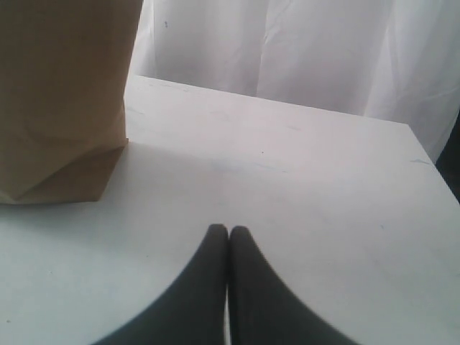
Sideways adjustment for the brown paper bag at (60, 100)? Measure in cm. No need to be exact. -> left 15 cm
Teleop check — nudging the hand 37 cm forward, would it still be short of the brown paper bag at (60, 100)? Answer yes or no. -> no
